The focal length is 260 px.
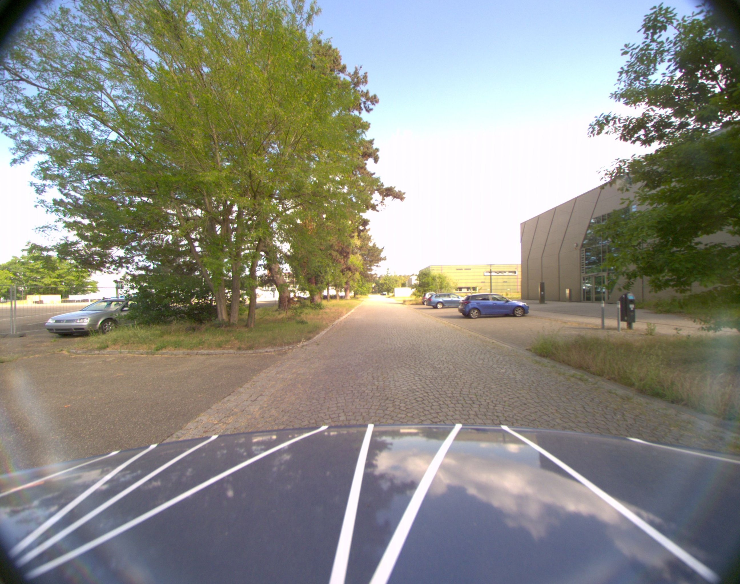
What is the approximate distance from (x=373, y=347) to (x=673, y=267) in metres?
6.47

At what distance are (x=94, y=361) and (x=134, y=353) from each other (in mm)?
966

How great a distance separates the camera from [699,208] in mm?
4247

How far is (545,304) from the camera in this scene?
24.1m

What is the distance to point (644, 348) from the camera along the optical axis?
6.72 metres

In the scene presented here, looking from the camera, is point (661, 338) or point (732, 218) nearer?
point (732, 218)

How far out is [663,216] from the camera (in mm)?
4222

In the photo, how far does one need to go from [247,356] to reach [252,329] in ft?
12.6

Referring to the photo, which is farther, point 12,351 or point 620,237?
point 12,351

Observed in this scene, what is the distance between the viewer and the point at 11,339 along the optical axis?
9765 mm

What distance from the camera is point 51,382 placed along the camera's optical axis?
517 cm

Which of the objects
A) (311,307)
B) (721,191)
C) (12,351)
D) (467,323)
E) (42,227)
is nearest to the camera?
(721,191)

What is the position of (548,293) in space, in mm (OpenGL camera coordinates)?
(19368, 155, -28431)

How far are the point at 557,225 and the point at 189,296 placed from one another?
32064 mm

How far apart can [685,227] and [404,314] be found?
1528 centimetres

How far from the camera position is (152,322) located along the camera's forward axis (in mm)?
9517

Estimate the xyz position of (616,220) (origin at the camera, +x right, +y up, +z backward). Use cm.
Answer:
(470, 142, -498)

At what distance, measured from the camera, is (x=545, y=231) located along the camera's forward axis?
2887 cm

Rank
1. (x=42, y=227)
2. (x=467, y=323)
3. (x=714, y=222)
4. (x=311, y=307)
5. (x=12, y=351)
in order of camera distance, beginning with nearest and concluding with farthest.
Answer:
(x=714, y=222)
(x=42, y=227)
(x=12, y=351)
(x=467, y=323)
(x=311, y=307)

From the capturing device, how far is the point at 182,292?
9.09 meters

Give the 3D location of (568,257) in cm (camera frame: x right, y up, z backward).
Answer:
(1936, 364, -2554)

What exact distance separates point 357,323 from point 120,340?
30.7 feet
